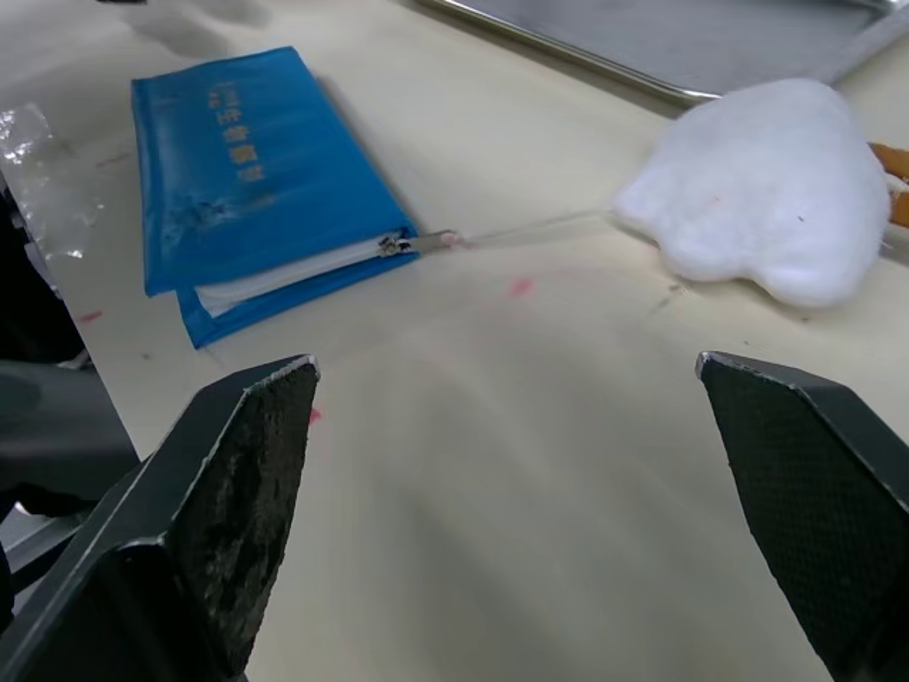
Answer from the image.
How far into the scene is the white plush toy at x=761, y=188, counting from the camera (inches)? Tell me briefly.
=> The camera is separated from the white plush toy at x=761, y=188 by 6.4in.
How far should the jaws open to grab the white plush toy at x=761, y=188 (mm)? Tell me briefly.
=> The real-world width of the white plush toy at x=761, y=188 is close to 75mm.
